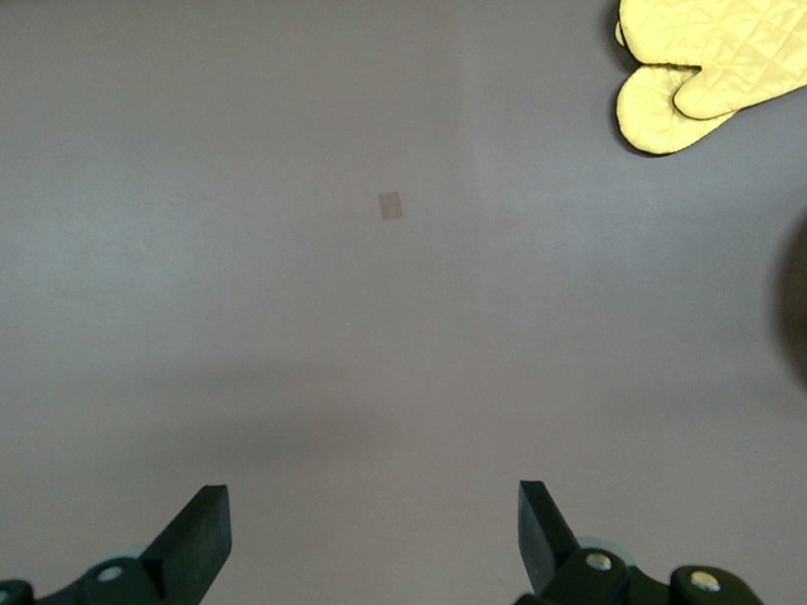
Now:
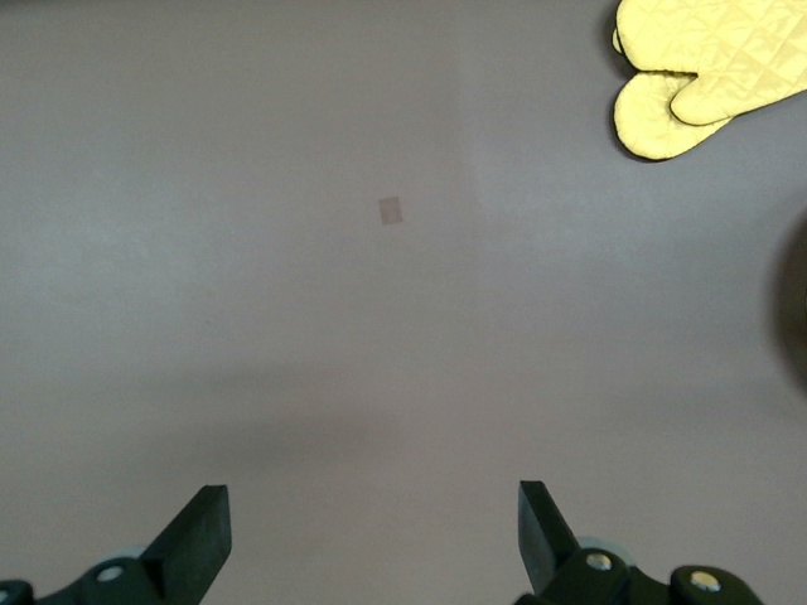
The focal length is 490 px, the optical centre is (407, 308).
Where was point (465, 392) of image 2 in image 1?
[466, 389]
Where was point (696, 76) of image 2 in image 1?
[700, 69]
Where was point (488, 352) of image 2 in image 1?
[489, 348]
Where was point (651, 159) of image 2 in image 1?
[653, 153]
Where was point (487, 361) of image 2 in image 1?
[488, 357]
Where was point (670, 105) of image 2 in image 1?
[673, 99]
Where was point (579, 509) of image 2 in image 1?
[580, 506]
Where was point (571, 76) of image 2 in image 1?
[573, 69]
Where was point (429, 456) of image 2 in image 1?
[429, 453]
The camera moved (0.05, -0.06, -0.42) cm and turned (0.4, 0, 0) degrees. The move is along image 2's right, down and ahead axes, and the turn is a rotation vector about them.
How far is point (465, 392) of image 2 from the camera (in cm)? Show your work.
Same point in image 1: (466, 389)
Lens distortion: small
Corrected for the turn = (466, 389) rotated by (-0.4, 0, 0) degrees = (466, 393)
Disparity in x = 466 − 465 = 1 px, too small to triangulate
Estimated depth ≈ 57.2 cm
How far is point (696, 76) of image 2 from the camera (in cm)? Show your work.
Same point in image 1: (700, 69)
Lens distortion: small
Corrected for the turn = (700, 69) rotated by (-0.4, 0, 0) degrees = (699, 73)
Disparity in x = 699 − 696 = 3 px, too small to triangulate
Estimated depth ≈ 53.3 cm
